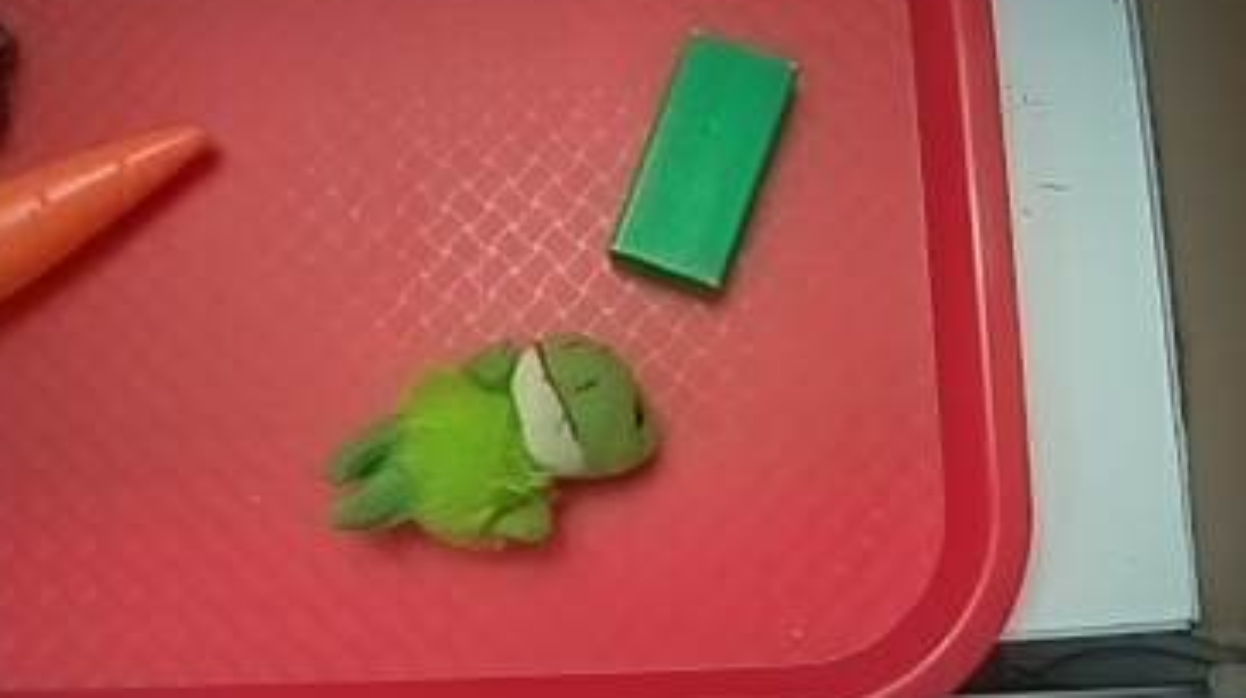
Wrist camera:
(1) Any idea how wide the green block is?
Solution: 30 mm
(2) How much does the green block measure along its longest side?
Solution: 63 mm
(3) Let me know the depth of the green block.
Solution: 286 mm
